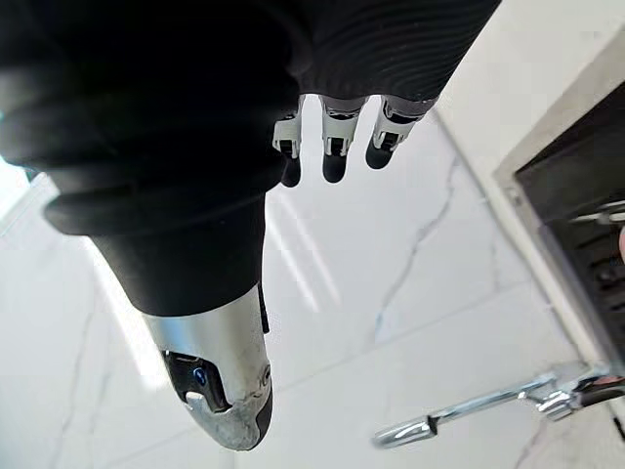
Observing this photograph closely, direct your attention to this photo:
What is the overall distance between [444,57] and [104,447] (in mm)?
968

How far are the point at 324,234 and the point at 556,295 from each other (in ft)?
1.347

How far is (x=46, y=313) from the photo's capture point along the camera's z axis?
756 millimetres

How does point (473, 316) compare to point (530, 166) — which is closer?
point (530, 166)

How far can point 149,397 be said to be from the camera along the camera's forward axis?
645 millimetres

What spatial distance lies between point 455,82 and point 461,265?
12.12 inches

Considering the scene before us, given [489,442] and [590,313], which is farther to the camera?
[489,442]

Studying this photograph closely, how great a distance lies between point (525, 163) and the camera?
0.338m

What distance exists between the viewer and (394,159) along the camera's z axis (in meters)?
0.570

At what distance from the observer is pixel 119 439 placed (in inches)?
26.82

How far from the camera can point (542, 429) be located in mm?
501

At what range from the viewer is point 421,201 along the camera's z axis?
557 millimetres

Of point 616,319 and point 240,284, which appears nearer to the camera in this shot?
point 240,284

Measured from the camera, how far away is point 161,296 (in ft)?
0.198

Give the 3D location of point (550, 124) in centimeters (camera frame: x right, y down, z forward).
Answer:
(20.9, -10.2, 25.0)

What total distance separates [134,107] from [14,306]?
3.609ft

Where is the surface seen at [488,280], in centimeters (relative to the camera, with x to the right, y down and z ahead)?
(32.8, 6.4, 52.4)
